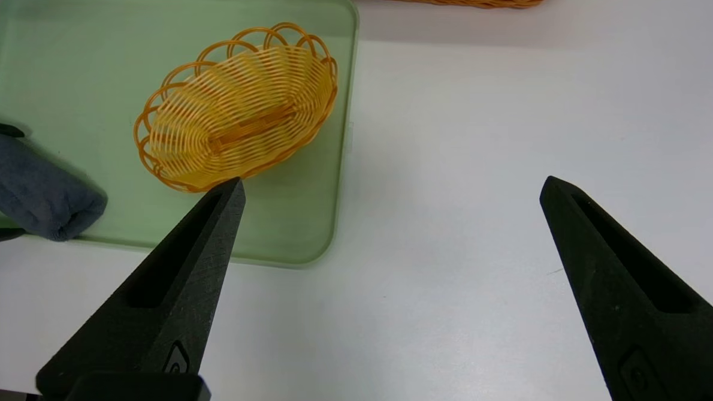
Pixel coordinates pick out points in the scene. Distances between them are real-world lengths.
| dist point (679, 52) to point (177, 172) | 47.1 cm |
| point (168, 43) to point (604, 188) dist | 44.3 cm |
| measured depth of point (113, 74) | 39.8 cm |
